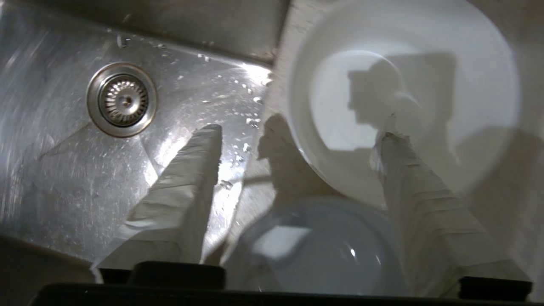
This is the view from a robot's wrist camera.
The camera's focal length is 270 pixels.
Give me the range from the camera to the drain strainer @ (122, 99).
(A) 1747 millimetres
(B) 439 millimetres
(C) 875 millimetres
(B)
Give me the range from the camera to pixel (99, 124).
(A) 296 millimetres
(B) 199 millimetres
(C) 440 millimetres
(D) 654 millimetres
(C)
Give me the range from the camera to pixel (138, 61).
(A) 840 millimetres
(B) 432 millimetres
(C) 1631 millimetres
(B)
Give me the range from the camera to pixel (53, 224).
(A) 197 millimetres
(B) 423 millimetres
(B)
Give me the range from the camera to pixel (94, 39).
(A) 2433 millimetres
(B) 1373 millimetres
(C) 437 millimetres
(D) 775 millimetres
(C)
Give me the range from the camera to pixel (175, 142).
(A) 426 millimetres
(B) 91 millimetres
(C) 197 millimetres
(A)
